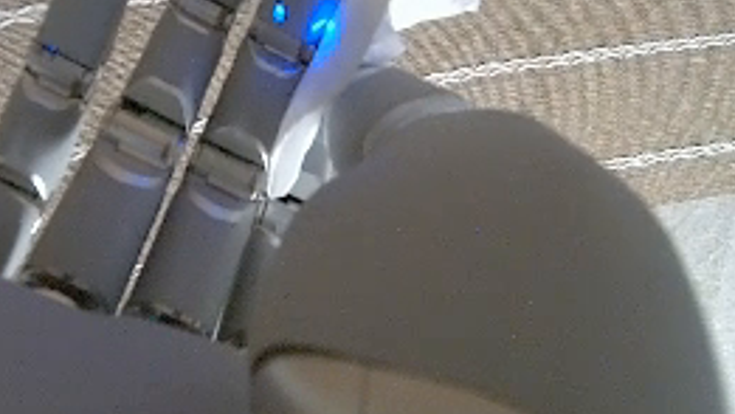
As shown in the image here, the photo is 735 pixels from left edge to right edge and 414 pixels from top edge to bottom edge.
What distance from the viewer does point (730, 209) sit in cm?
77.1

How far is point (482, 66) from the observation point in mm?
599

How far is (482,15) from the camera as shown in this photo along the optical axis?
1.914 ft

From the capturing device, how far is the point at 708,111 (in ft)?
2.349

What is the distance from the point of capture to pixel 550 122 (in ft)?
2.105

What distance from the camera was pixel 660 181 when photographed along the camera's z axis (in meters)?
0.720

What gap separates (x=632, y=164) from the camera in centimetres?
69.9

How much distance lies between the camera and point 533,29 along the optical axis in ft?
1.995
